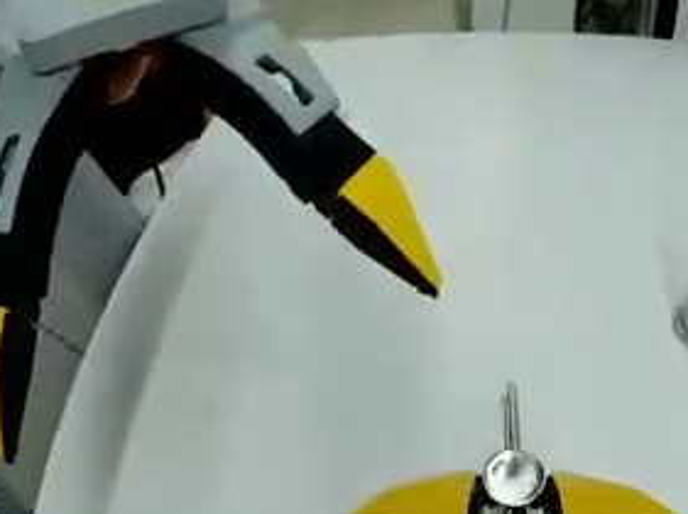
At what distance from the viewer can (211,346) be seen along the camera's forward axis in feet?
0.786

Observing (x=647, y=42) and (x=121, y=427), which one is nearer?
(x=121, y=427)

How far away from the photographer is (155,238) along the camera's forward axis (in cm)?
30.7

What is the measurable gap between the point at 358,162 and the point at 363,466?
10.9 cm

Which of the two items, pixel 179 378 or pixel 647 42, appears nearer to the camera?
pixel 179 378

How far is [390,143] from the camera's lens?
0.334 meters

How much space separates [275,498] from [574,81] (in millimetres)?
359

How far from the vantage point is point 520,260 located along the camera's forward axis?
24.2 cm

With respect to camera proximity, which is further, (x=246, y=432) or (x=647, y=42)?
(x=647, y=42)

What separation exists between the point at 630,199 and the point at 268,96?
207 mm

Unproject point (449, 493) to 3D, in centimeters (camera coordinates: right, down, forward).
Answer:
(2.0, 4.9, 9.9)

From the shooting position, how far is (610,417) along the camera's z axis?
0.175m

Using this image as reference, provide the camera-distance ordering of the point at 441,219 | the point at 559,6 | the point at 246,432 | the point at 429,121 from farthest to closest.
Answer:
the point at 559,6 > the point at 429,121 > the point at 441,219 > the point at 246,432

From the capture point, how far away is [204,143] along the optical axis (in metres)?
0.378

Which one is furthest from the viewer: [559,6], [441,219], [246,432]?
[559,6]

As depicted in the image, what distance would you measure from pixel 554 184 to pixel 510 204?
3.3 cm

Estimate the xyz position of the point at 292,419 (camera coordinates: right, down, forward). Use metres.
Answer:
(-0.023, 0.065, 0.204)

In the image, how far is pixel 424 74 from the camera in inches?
15.90

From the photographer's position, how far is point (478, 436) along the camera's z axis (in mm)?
183

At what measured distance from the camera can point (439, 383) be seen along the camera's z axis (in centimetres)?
20.3

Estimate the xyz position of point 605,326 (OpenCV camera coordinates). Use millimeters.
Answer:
(112, 31, 204)

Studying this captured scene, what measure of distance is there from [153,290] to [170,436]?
92 mm

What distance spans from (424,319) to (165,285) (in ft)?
0.471
